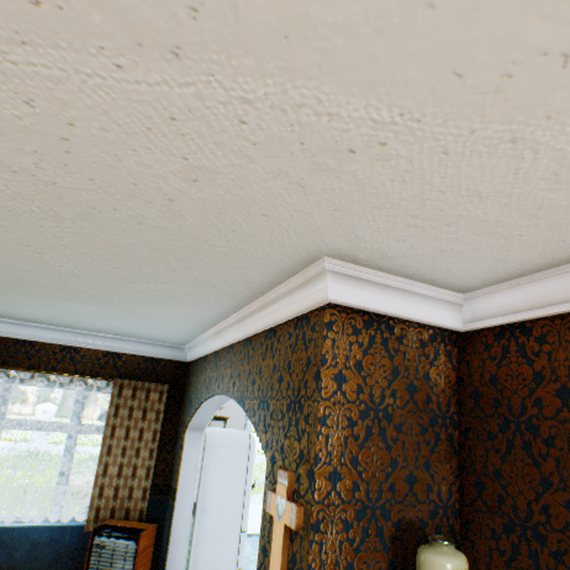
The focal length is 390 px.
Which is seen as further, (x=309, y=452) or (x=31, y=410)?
(x=31, y=410)

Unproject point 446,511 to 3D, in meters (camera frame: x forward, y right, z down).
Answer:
(2.32, 0.99, 1.39)

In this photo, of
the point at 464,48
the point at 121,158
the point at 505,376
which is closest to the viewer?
the point at 464,48

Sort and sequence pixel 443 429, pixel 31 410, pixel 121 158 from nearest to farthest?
pixel 121 158, pixel 443 429, pixel 31 410

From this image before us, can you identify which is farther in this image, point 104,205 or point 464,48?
point 104,205

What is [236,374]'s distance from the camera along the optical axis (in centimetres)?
365

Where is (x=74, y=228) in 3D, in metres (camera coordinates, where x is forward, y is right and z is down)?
(2.17, -1.14, -0.29)

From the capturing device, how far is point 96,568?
168 inches

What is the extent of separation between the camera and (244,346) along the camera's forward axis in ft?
11.8

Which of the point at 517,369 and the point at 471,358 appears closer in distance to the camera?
the point at 517,369

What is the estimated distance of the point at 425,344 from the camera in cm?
258

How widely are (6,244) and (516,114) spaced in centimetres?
275

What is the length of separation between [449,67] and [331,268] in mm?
1300

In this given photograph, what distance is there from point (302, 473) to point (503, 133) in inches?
73.2

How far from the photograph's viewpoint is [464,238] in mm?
1871

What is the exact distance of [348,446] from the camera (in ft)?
7.10

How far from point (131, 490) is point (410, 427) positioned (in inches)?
169

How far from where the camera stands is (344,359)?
2.30m

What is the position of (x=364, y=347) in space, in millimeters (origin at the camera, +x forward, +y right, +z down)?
(2380, 485, 388)

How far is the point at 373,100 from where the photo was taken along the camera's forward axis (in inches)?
45.3

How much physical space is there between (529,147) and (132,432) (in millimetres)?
5454

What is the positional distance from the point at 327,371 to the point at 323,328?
0.25 metres

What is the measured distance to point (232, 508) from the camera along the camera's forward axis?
17.5 ft
